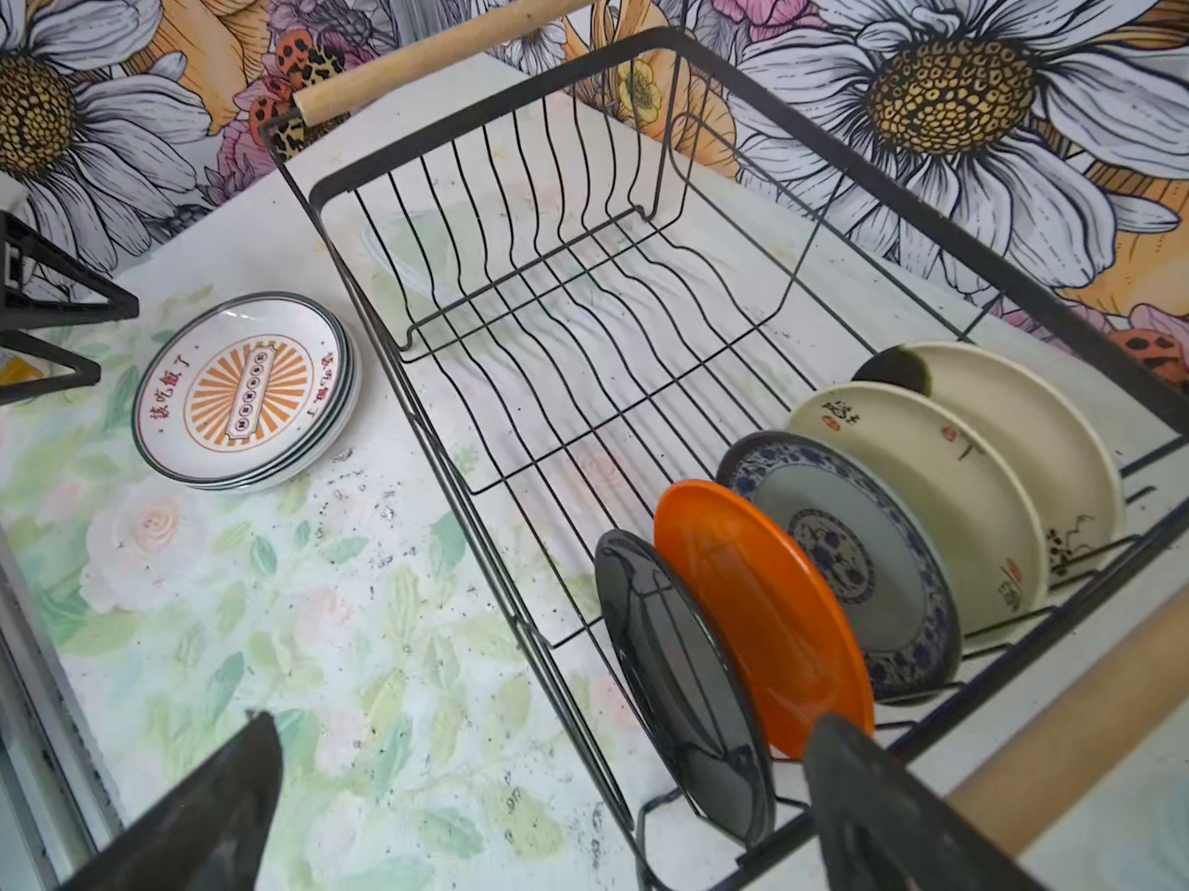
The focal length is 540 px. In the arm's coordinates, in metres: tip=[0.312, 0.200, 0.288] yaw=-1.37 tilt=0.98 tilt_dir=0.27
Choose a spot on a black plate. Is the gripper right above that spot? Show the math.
Black plate: pixel (680, 697)
Spot straight below the gripper: (587, 755)
Gap right in the picture ≈ 0.052 m
Gap up in the picture ≈ 0.024 m
Picture right, in the arm's axes = (cos(yaw), sin(yaw)) = (cos(-1.37), sin(-1.37)) = (0.199, -0.980)
Picture up, in the arm's axes = (-sin(yaw), cos(yaw)) = (0.980, 0.199)
Move = gap right × picture right + gap up × picture up = 0.052 × (0.199, -0.980) + 0.024 × (0.980, 0.199) = (0.034, -0.046) m
New position = tip + move = (0.312, 0.200) + (0.034, -0.046) = (0.346, 0.154) m
Length of the move = √(0.034² + (-0.046)²) = 0.057 m
Lined up (within 0.02 m)? 0.057 ≥ 0.02, so no
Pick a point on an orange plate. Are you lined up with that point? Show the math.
Orange plate: pixel (765, 622)
Spot straight below the gripper: (587, 755)
Gap right in the picture ≈ 0.101 m
Gap up in the picture ≈ 0.057 m
Picture right, in the arm's axes = (cos(yaw), sin(yaw)) = (cos(-1.37), sin(-1.37)) = (0.199, -0.980)
Picture up, in the arm's axes = (-sin(yaw), cos(yaw)) = (0.980, 0.199)
Move = gap right × picture right + gap up × picture up = 0.101 × (0.199, -0.980) + 0.057 × (0.980, 0.199) = (0.076, -0.088) m
New position = tip + move = (0.312, 0.200) + (0.076, -0.088) = (0.388, 0.112) m
Length of the move = √(0.076² + (-0.088)²) = 0.116 m
Lined up (within 0.02 m)? 0.116 ≥ 0.02, so no
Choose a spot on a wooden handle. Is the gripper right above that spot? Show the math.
Wooden handle: pixel (1138, 663)
Spot straight below the gripper: (587, 755)
Gap right in the picture ≈ 0.175 m
Gap up in the picture ≈ 0.021 m
Picture right, in the arm's axes = (cos(yaw), sin(yaw)) = (cos(-1.37), sin(-1.37)) = (0.199, -0.980)
Picture up, in the arm's axes = (-sin(yaw), cos(yaw)) = (0.980, 0.199)
Move = gap right × picture right + gap up × picture up = 0.175 × (0.199, -0.980) + 0.021 × (0.980, 0.199) = (0.055, -0.167) m
New position = tip + move = (0.312, 0.200) + (0.055, -0.167) = (0.367, 0.033) m
Length of the move = √(0.055² + (-0.167)²) = 0.176 m
Lined up (within 0.02 m)? 0.176 ≥ 0.02, so no
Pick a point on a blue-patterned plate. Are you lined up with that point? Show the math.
Blue-patterned plate: pixel (847, 570)
Spot straight below the gripper: (587, 755)
Gap right in the picture ≈ 0.150 m
Gap up in the picture ≈ 0.082 m
Picture right, in the arm's axes = (cos(yaw), sin(yaw)) = (cos(-1.37), sin(-1.37)) = (0.199, -0.980)
Picture up, in the arm's axes = (-sin(yaw), cos(yaw)) = (0.980, 0.199)
Move = gap right × picture right + gap up × picture up = 0.150 × (0.199, -0.980) + 0.082 × (0.980, 0.199) = (0.110, -0.131) m
New position = tip + move = (0.312, 0.200) + (0.110, -0.131) = (0.422, 0.069) m
Length of the move = √(0.110² + (-0.131)²) = 0.171 m
Lined up (within 0.02 m)? 0.171 ≥ 0.02, so no
